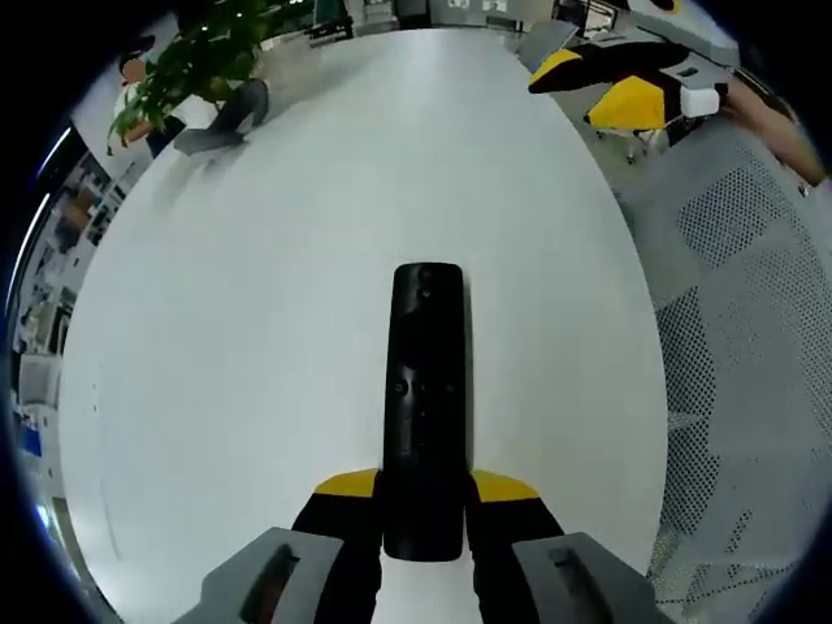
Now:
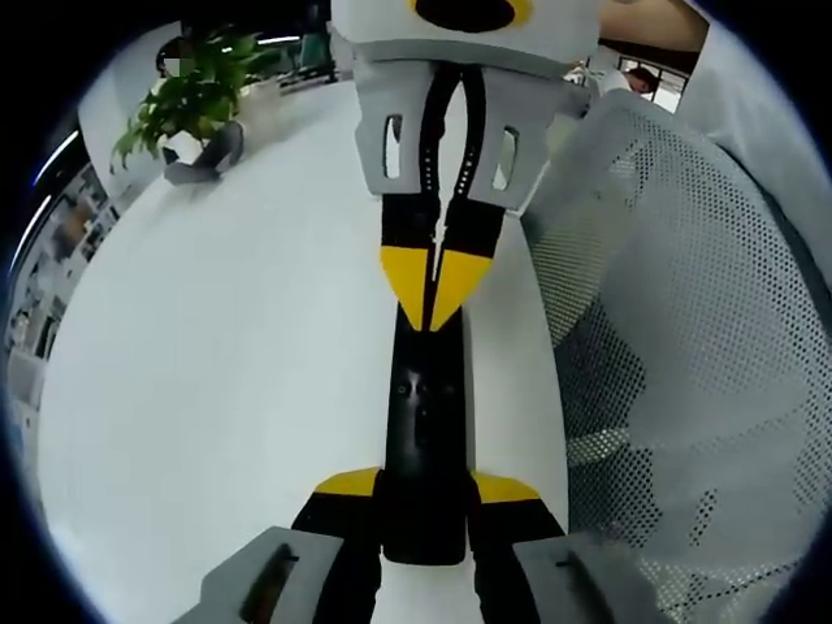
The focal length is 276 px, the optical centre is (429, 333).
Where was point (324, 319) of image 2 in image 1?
hidden
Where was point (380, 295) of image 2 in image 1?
[507, 311]
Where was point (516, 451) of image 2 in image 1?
[629, 474]
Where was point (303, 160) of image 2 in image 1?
[353, 119]
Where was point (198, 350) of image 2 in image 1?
[261, 375]
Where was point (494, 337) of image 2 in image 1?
[620, 364]
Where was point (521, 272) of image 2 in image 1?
[636, 290]
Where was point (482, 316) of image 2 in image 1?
[610, 341]
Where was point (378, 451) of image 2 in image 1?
hidden
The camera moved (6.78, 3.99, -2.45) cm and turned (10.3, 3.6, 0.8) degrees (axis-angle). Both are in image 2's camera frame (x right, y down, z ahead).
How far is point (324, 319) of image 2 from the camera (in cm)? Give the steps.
In image 1: hidden, so can't triangulate
Estimated depth ~ 17.1 cm
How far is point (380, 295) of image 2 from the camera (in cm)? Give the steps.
In image 1: (507, 311)
Lens distortion: small
Without the rotation = (507, 311) rotated by (-10.3, -3.6, -0.8) degrees = (489, 360)
Parallax in x = 489 - 380 = 109 px
Pixels from centre = 489 - 429 = 60 px
Depth = (focal length * move right - pixels from centre * move ahead) / parallax = (276 * 6.78 - 60 * (-2.45)) / 109 = (1871.28 - (-147)) / 109 = 2018.28 / 109 = 18.5 cm
